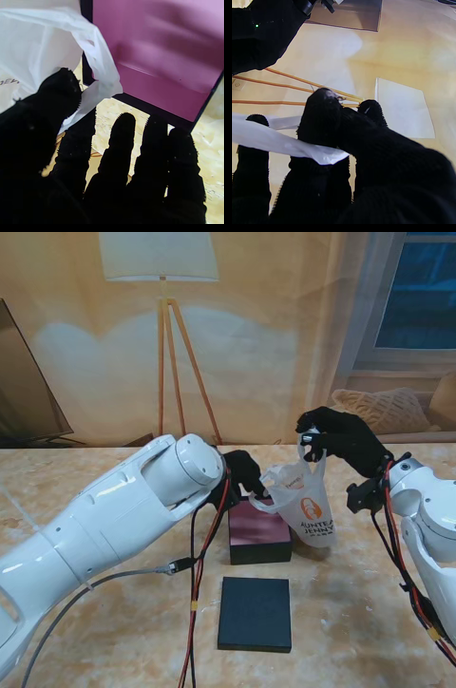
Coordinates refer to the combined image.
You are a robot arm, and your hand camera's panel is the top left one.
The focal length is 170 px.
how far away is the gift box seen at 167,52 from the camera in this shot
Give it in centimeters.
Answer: 20.9
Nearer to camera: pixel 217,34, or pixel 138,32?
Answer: pixel 217,34
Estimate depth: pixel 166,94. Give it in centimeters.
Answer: 21.5
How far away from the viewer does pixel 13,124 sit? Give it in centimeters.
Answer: 5.9
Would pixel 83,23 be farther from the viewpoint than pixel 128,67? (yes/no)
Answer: No.
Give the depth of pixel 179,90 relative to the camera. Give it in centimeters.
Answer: 22.3
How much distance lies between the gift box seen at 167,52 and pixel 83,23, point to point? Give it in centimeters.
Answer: 14.5
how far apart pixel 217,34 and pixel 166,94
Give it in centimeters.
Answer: 7.5
